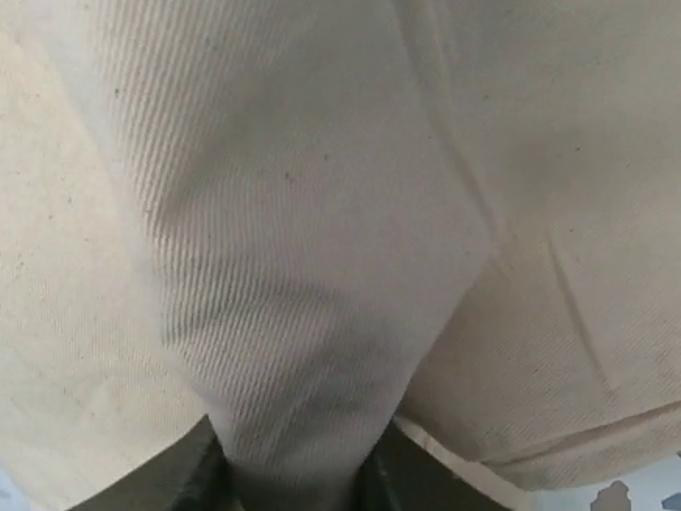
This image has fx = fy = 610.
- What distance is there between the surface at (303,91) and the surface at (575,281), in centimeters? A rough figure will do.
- Somewhere around 8 cm.
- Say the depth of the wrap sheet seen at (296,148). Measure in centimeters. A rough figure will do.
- Its depth is about 9 cm.
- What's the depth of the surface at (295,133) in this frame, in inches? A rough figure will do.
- Looks like 4 in.
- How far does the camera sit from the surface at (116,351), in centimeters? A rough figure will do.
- That's 19 cm.
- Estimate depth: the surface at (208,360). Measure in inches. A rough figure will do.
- The depth is 3 in.
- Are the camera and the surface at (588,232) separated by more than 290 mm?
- nope
